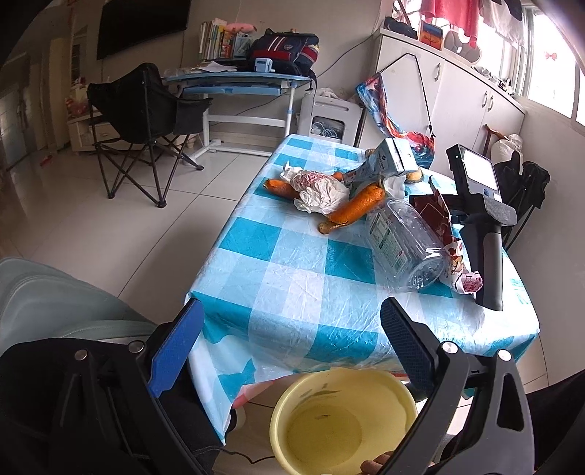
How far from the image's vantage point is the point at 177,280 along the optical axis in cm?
67.7

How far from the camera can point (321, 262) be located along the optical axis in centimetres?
23.0

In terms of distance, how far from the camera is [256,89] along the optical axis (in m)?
0.944

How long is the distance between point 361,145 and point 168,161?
4.097ft

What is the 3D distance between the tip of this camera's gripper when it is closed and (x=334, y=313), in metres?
0.072

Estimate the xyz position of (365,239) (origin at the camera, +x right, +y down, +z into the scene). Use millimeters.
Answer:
(93, 2, 270)

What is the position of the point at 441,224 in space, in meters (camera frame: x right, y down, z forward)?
(0.163, -0.013, 0.206)

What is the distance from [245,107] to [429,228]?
1.554 m

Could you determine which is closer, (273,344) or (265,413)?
(273,344)

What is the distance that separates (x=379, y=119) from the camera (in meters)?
1.087

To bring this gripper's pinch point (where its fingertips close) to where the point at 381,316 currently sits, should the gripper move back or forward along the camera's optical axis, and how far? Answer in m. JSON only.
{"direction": "back", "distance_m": 0.021}

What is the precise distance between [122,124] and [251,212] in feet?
3.185

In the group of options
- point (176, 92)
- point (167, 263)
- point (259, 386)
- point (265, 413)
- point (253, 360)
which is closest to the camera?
point (253, 360)

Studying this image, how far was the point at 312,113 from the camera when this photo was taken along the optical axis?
1180 millimetres

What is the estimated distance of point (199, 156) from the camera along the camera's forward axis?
138.5cm

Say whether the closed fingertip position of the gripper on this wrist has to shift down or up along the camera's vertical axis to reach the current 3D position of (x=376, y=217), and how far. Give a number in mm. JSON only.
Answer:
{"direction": "up", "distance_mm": 57}

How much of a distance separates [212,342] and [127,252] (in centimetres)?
77.8

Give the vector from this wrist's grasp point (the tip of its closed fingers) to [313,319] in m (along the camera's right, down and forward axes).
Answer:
(0.018, 0.033, 0.046)

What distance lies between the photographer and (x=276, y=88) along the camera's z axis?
3.047 feet

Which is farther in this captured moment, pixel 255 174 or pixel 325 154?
pixel 255 174

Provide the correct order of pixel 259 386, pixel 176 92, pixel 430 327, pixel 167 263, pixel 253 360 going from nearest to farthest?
pixel 430 327, pixel 253 360, pixel 259 386, pixel 167 263, pixel 176 92

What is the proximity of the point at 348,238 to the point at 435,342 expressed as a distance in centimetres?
20.4

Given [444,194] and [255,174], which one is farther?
[255,174]

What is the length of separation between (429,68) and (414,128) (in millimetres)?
412

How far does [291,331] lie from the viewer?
171 millimetres

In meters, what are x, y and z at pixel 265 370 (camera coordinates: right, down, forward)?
(-0.030, 0.156, 0.230)

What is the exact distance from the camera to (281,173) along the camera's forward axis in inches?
13.35
